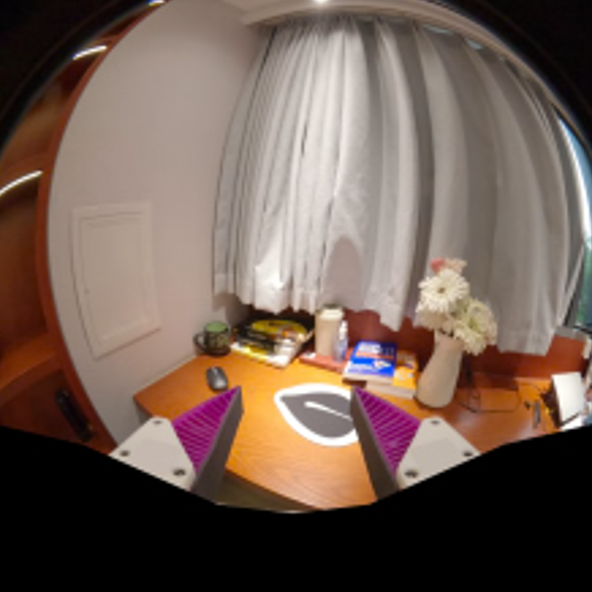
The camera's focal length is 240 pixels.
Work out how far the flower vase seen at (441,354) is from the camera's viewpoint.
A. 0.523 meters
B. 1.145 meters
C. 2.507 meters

A. 0.523 meters

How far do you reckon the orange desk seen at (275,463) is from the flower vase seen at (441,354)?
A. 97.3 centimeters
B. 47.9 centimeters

B. 47.9 centimeters

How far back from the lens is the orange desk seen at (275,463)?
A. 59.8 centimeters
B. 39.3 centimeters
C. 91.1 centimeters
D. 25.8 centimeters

B. 39.3 centimeters

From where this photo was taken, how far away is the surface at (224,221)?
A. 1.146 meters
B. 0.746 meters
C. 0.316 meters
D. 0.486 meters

B. 0.746 meters

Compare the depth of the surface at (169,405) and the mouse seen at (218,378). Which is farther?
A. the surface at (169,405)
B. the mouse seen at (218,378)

B. the mouse seen at (218,378)

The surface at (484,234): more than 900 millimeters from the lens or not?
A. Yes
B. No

B. No

